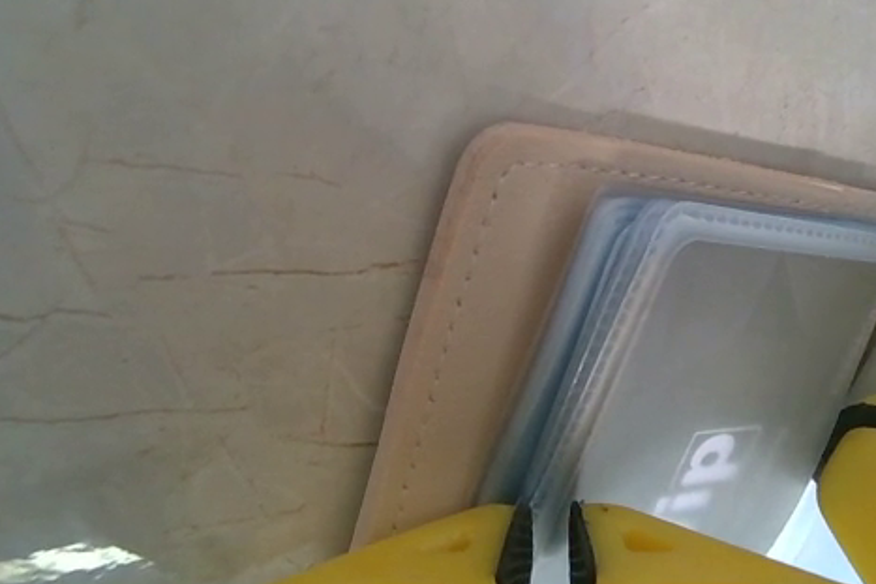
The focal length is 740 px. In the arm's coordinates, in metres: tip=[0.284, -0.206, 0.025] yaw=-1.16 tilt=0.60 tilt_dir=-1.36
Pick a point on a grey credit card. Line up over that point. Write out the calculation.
Grey credit card: pixel (740, 372)
Spot straight below the gripper: (542, 534)
Error right in the picture ≈ 0.032 m
Error up in the picture ≈ 0.012 m
Picture right, in the arm's axes = (cos(yaw), sin(yaw)) = (cos(-1.16), sin(-1.16)) = (0.399, -0.917)
Picture up, in the arm's axes = (-sin(yaw), cos(yaw)) = (0.917, 0.399)
Move = error right × picture right + error up × picture up = 0.032 × (0.399, -0.917) + 0.012 × (0.917, 0.399) = (0.024, -0.025) m
New position = tip + move = (0.284, -0.206) + (0.024, -0.025) = (0.308, -0.231) m
Distance to move = √(0.024² + (-0.025)²) = 0.035 m
Already lined up (within 0.02 m)? 0.035 ≥ 0.02, so no
